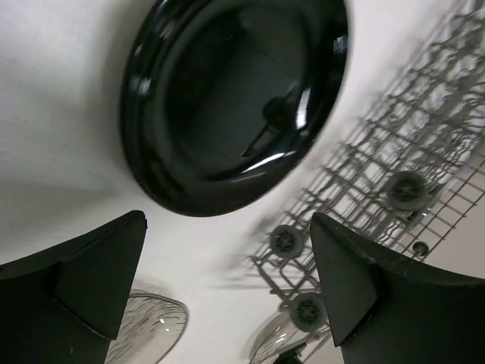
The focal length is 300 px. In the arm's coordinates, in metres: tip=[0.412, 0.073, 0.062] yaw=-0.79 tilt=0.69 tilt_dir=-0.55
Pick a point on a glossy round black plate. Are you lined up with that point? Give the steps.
Glossy round black plate: at (233, 81)
Where the gripper would land, going straight down: (190, 183)
Offset right in the picture ≈ 0.034 m
Offset up in the picture ≈ 0.050 m
Picture right, in the arm's axes = (cos(yaw), sin(yaw)) = (cos(-0.79), sin(-0.79)) = (0.704, -0.710)
Picture up, in the arm's axes = (-sin(yaw), cos(yaw)) = (0.710, 0.704)
Move = offset right · picture right + offset up · picture up = 0.034 · (0.704, -0.710) + 0.050 · (0.710, 0.704) = (0.059, 0.011) m
New position = tip + move = (0.412, 0.073) + (0.059, 0.011) = (0.471, 0.084) m
Distance to move = √(0.059² + 0.011²) = 0.060 m
Lined up (within 0.02 m)? 0.060 ≥ 0.02, so no
